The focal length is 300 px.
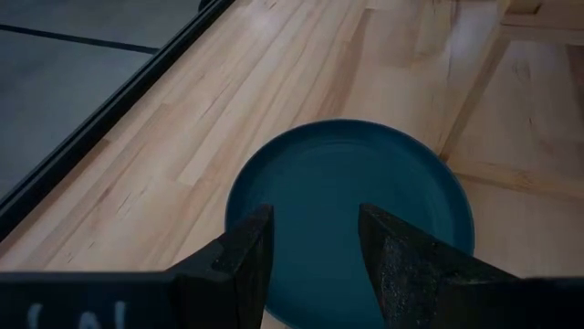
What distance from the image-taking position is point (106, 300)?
0.034 meters

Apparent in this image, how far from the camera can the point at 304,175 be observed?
0.293 meters

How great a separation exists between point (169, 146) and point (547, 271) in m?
0.382

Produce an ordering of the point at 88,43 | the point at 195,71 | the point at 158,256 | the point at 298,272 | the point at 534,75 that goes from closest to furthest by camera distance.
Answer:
the point at 298,272, the point at 158,256, the point at 534,75, the point at 195,71, the point at 88,43

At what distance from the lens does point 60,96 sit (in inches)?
75.92

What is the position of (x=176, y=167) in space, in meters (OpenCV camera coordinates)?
(-0.132, 0.000, 0.331)

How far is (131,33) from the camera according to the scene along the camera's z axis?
237.2 cm

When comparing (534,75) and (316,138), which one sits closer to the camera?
(316,138)

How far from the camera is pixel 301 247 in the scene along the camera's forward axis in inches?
9.90

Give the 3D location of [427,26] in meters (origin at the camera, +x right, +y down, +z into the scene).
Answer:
(0.205, -0.218, 0.451)

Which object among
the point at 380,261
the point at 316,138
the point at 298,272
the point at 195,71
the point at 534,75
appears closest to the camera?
the point at 380,261

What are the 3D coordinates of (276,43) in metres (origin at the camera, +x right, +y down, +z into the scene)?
(-0.029, -0.195, 0.463)

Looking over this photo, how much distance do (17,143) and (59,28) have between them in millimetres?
1430

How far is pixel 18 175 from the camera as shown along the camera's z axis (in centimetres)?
153.6

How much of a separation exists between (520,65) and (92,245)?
536 mm

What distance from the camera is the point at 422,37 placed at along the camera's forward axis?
0.434m

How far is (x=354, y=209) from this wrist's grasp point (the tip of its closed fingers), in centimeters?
16.6

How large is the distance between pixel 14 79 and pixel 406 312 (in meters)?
2.950

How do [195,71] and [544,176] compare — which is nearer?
[544,176]

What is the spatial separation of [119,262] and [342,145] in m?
0.240

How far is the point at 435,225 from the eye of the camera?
249 mm

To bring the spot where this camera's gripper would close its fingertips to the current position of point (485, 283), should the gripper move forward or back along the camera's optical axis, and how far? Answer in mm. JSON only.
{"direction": "back", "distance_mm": 61}

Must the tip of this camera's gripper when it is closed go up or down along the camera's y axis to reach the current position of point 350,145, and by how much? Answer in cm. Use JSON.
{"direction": "up", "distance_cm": 4.2}

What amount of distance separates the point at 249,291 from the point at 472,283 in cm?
4.5

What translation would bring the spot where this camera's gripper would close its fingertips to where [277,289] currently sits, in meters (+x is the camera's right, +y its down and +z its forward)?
(-0.023, 0.075, 0.120)

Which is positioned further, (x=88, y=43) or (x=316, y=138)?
(x=88, y=43)

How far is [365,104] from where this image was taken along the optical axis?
1.183ft
